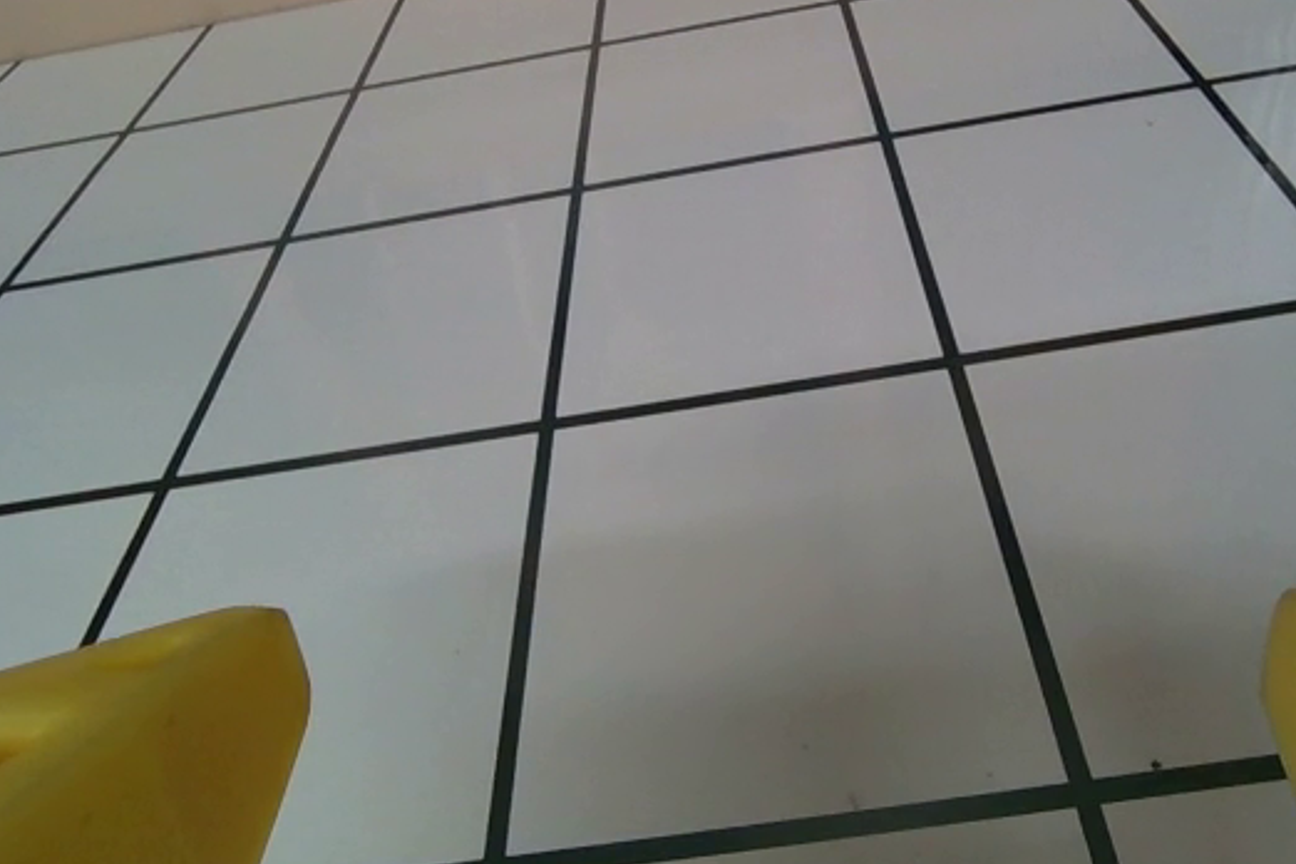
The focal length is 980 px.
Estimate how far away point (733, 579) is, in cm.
20.1
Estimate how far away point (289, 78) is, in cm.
41.6
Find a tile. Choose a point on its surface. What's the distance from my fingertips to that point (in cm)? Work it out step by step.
Where the fingertips would meet: at (775, 652), depth ≈ 9.3 cm
Tile: at (780, 634), depth ≈ 18.9 cm
Ahead = object depth − fingertip depth = 18.9 − 9.3 = 9.6 cm
Right of the fingertips ≈ 0.3 cm
Down from the fingertips ≈ 3.2 cm
Straight-line distance = √(ahead² + right² + down²) = √(9.6² + 0.3² + 3.2²) = 10.1 cm
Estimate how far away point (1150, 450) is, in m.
0.208
